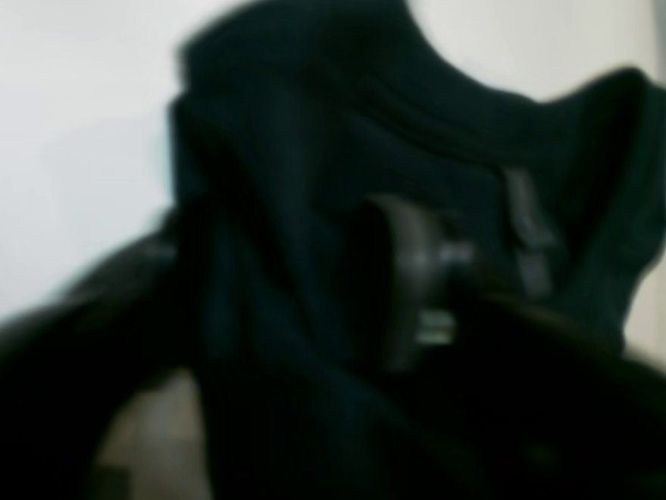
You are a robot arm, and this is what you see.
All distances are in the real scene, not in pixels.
distance from the point at 122,16 to the point at 32,26 ... 2.0 centimetres
estimated depth of the point at 11,121 ... 8.2 centimetres
lens-to-point at 122,16 distance ... 9.6 centimetres
